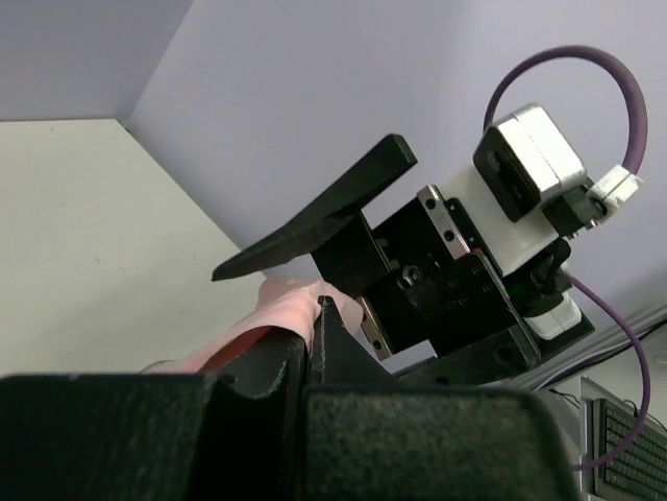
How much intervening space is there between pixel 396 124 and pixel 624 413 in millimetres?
642

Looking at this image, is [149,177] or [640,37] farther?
[149,177]

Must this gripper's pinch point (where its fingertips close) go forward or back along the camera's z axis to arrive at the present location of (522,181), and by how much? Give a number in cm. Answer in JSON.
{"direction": "forward", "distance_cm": 3.5}

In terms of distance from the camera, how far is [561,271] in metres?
0.321

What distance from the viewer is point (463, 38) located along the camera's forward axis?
2.214ft

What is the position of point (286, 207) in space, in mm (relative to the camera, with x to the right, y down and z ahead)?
(-99, -99, 879)

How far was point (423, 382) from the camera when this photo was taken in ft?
0.666

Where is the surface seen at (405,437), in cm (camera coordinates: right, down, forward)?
(0.6, 1.4, 3.1)

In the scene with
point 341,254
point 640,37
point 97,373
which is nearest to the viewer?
point 341,254

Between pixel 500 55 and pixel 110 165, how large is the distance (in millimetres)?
734

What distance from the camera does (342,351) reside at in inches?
3.60

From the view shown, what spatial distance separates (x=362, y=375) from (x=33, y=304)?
59.8 centimetres

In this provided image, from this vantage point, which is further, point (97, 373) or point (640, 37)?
point (640, 37)

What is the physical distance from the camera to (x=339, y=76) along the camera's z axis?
29.87 inches

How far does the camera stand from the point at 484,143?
0.202 meters

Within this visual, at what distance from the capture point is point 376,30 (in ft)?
2.341

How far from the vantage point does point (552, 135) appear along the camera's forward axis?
0.176m

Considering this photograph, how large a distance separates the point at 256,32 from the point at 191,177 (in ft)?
1.124

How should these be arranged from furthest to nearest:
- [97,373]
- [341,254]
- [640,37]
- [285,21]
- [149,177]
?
[149,177] → [285,21] → [640,37] → [97,373] → [341,254]

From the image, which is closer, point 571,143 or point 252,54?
point 571,143

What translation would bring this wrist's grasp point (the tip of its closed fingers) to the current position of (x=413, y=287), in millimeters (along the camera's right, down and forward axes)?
(53, 2, 86)

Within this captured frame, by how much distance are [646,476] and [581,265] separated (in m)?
0.381

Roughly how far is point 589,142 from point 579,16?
7.50 inches

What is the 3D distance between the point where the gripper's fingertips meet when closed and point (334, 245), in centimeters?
11.5

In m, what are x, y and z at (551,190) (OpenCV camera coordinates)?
(0.094, -0.027, 0.172)

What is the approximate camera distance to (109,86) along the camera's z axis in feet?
2.639

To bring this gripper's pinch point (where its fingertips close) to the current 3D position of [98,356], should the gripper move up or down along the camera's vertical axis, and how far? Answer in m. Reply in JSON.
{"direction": "down", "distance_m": 0.120}
